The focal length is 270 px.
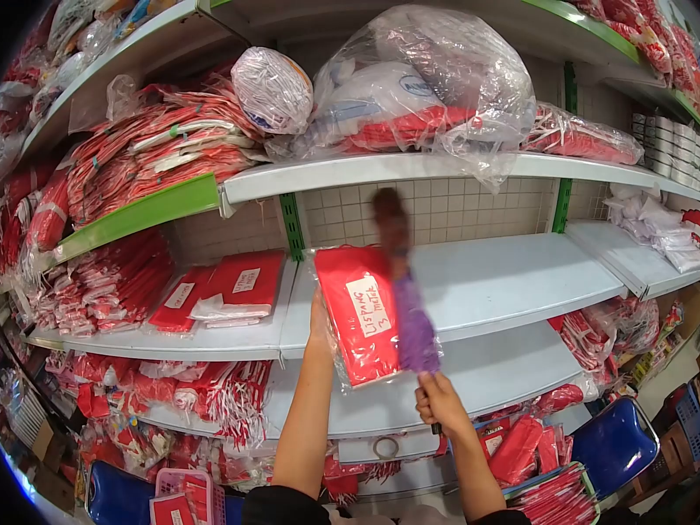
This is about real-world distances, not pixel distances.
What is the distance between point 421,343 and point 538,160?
0.336 m

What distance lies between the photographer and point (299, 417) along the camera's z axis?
1.116 feet

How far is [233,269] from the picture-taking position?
2.129ft

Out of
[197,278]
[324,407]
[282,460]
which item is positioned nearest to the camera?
[282,460]

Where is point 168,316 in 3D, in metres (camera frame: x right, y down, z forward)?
(-0.449, 0.130, 0.543)

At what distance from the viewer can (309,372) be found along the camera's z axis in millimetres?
394

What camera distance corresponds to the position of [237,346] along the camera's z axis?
1.580ft

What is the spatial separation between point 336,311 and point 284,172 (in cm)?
24.5

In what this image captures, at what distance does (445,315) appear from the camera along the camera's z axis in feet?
1.612

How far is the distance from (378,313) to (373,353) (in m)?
0.073

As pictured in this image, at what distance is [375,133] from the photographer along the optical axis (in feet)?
0.963

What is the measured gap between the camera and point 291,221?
70.3cm

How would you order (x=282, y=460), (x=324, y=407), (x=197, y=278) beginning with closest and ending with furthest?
(x=282, y=460)
(x=324, y=407)
(x=197, y=278)

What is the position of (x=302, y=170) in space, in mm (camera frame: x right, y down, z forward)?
(-57, -110, 306)

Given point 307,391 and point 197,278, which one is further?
point 197,278

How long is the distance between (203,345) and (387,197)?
477 mm

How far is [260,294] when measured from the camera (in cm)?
54.6

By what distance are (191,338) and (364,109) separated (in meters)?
0.545

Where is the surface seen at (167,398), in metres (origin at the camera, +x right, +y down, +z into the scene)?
(-0.618, 0.444, 0.656)

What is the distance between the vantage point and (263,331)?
0.512 m

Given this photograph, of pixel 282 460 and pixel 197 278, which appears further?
pixel 197 278

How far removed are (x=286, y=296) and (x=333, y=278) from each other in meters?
0.189
